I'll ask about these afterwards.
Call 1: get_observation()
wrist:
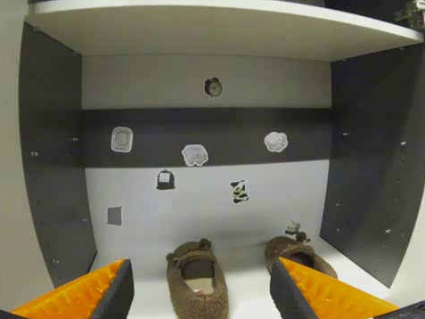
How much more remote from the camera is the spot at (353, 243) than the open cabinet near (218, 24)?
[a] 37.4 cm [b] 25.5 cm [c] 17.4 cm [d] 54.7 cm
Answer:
[c]
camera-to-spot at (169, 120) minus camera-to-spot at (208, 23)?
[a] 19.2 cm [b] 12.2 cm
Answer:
[a]
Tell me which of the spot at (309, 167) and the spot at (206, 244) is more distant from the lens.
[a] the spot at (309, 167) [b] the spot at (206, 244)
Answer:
[a]
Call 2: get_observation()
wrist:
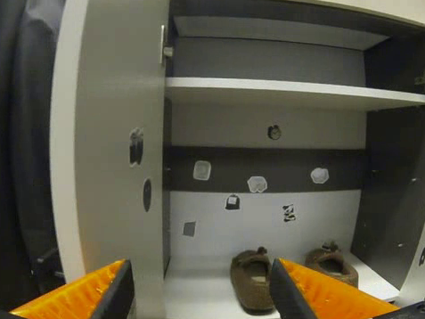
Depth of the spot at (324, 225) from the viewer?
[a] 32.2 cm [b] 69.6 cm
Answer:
[b]
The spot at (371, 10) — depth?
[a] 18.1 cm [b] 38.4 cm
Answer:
[b]
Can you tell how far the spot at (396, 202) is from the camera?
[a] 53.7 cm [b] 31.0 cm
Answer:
[a]
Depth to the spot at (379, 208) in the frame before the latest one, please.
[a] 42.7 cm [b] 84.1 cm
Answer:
[a]
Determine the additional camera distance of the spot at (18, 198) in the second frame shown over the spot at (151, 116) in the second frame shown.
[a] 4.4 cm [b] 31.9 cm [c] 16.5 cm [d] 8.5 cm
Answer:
[b]
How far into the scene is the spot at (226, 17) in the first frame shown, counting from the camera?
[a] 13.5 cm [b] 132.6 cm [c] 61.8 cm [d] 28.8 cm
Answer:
[d]
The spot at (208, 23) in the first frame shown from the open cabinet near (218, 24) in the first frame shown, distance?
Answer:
1.3 cm
